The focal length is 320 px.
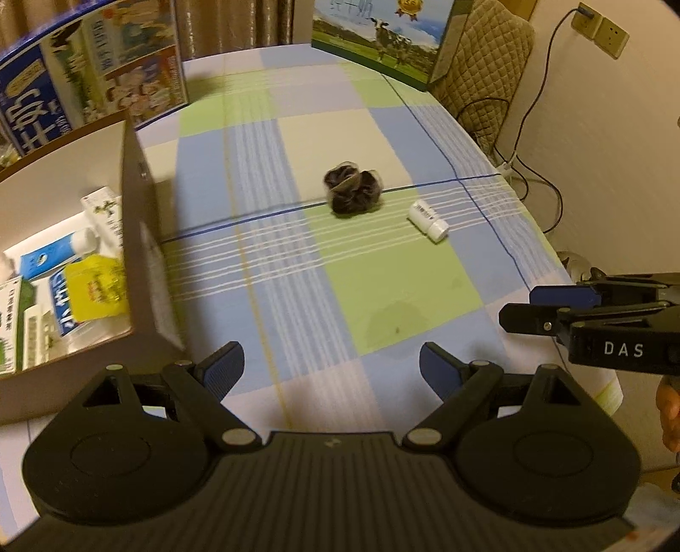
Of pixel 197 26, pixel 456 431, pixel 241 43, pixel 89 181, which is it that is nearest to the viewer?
pixel 456 431

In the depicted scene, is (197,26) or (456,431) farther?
(197,26)

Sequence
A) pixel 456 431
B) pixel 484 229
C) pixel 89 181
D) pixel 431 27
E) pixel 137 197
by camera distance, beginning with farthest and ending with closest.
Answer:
1. pixel 431 27
2. pixel 484 229
3. pixel 89 181
4. pixel 137 197
5. pixel 456 431

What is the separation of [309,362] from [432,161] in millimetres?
318

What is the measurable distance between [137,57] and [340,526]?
493 mm

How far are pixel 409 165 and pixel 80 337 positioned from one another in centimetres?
43.8

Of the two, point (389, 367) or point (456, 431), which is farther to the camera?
point (389, 367)

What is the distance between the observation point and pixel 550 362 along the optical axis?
0.925 feet

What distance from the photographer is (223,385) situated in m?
0.115

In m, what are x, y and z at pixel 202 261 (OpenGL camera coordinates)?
(-0.132, 0.007, -0.303)

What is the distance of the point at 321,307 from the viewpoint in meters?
0.294

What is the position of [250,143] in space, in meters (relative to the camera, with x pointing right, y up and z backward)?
(-0.111, 0.168, -0.392)

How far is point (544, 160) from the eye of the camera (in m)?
0.748

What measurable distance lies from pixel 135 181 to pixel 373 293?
0.249 metres

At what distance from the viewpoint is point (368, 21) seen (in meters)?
0.452

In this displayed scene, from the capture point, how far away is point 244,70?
0.492m

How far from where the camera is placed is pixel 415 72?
1.599 feet

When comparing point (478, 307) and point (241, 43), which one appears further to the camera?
point (241, 43)

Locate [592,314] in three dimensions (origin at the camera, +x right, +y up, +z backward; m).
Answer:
(0.131, -0.023, -0.119)

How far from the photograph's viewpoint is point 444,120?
0.473 metres

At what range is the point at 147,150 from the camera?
370 millimetres

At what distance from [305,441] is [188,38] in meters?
1.613

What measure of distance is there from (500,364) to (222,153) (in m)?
0.411
